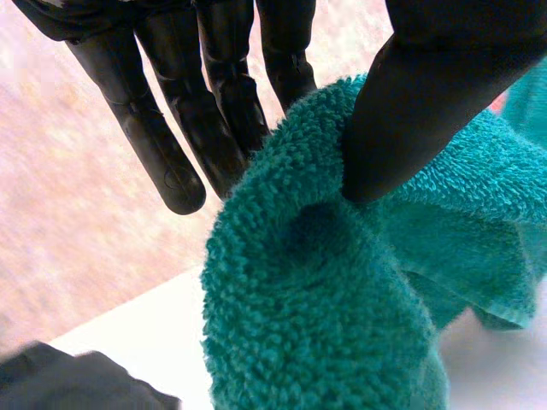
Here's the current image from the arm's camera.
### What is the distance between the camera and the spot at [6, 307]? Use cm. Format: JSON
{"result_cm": 60.0}

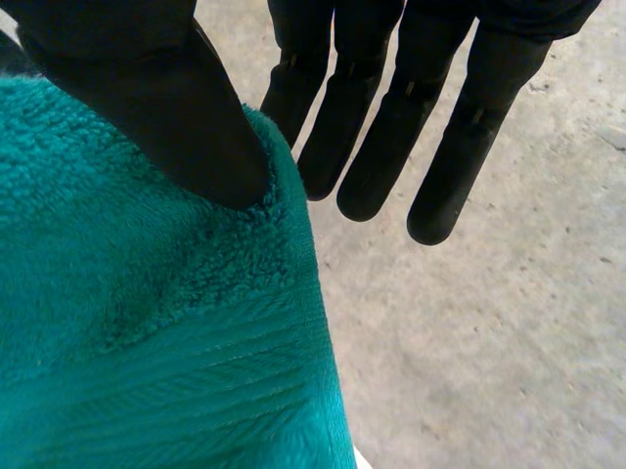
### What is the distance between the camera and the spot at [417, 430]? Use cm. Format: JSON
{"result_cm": 56.4}

